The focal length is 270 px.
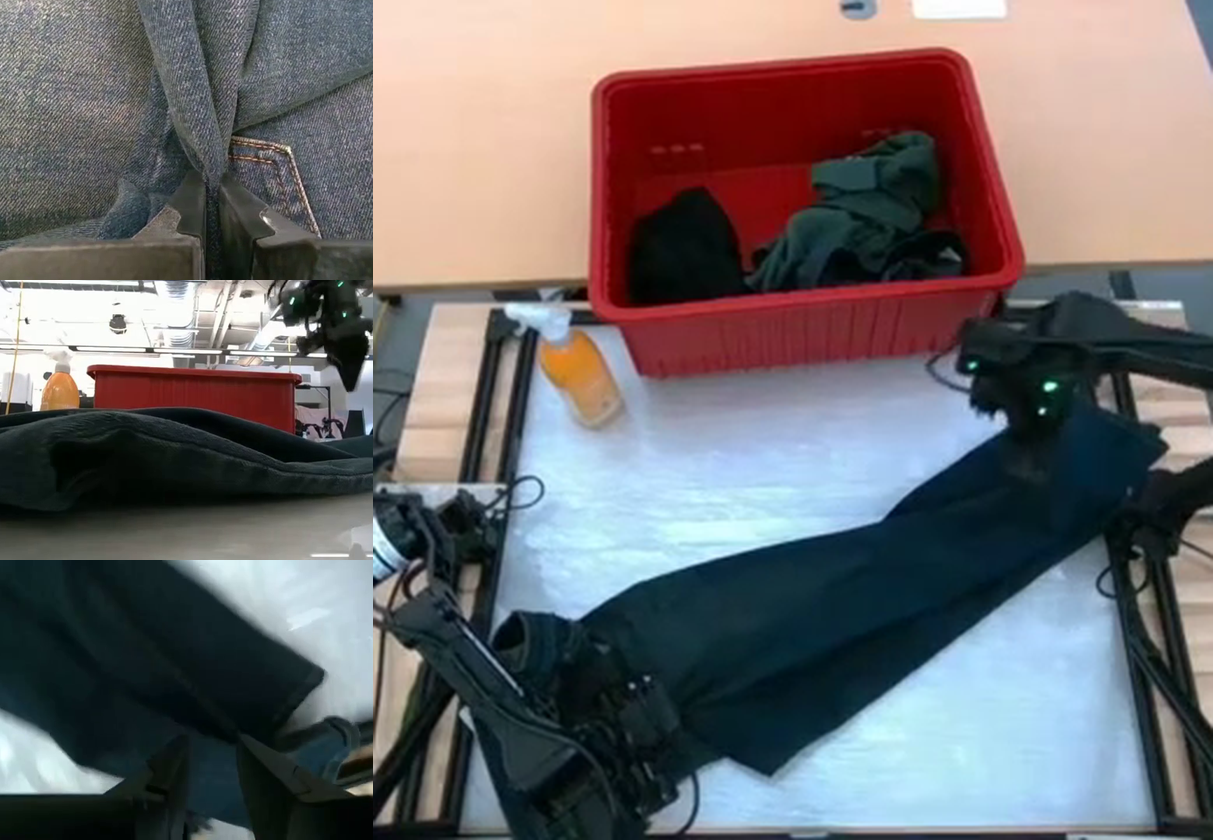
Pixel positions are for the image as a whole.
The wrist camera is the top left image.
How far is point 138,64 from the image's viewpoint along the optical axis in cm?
10.4

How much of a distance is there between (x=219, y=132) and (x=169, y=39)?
0.036 m

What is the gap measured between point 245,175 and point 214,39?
0.052 m

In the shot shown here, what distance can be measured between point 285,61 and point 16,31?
0.098 metres

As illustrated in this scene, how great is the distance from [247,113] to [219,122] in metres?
0.012

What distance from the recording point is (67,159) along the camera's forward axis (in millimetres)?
96

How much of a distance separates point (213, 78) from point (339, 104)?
5.3cm

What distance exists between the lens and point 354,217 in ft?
0.324

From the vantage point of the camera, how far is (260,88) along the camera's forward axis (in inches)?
3.97

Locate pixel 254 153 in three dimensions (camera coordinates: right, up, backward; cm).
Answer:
(2.7, -0.5, -10.5)

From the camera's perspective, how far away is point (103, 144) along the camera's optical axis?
0.100 meters

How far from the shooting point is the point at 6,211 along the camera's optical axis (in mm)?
92

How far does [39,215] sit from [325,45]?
0.408 feet

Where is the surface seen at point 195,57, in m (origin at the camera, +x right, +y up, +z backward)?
(0.003, 0.028, -0.091)

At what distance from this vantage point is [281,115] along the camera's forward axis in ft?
0.353

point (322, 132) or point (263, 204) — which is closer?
point (263, 204)

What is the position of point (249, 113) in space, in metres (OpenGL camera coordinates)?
(0.024, 0.010, -0.102)

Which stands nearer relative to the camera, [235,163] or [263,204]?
[263,204]

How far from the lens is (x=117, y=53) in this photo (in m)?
0.102

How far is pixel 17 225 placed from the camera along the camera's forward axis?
0.094m
